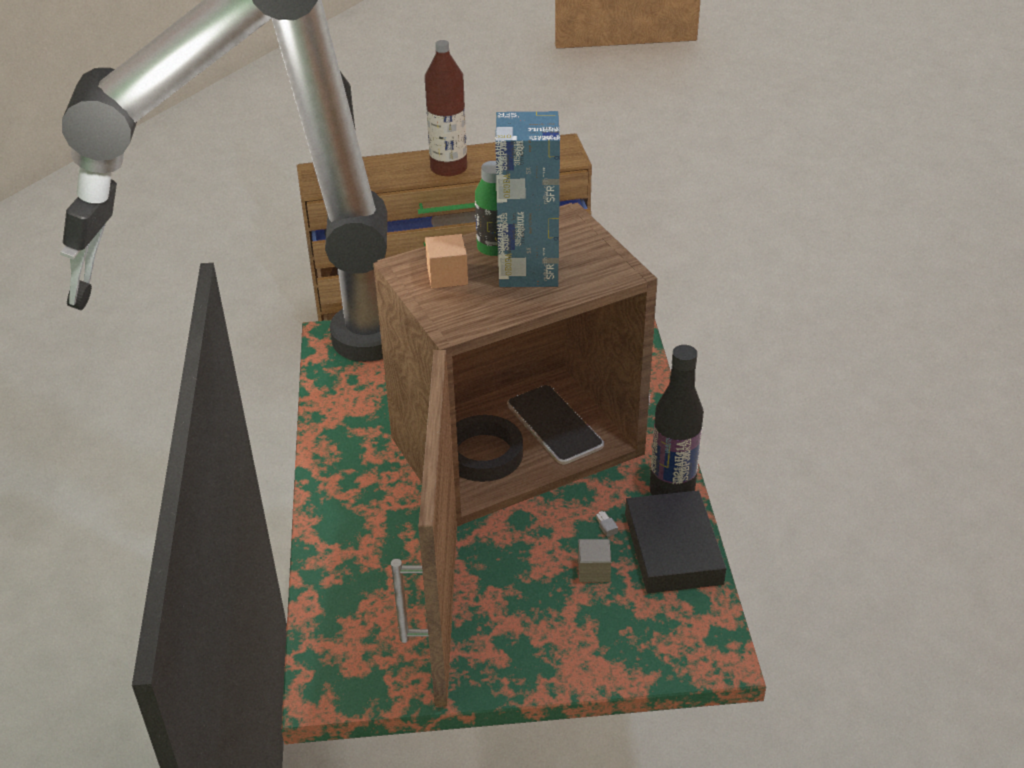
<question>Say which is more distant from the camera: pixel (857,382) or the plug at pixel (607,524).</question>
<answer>pixel (857,382)</answer>
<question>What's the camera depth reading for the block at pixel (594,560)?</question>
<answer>5.0 feet</answer>
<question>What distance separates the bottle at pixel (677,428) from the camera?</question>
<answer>5.1 feet</answer>
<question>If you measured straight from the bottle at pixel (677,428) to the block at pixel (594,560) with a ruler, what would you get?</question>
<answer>0.6 feet</answer>
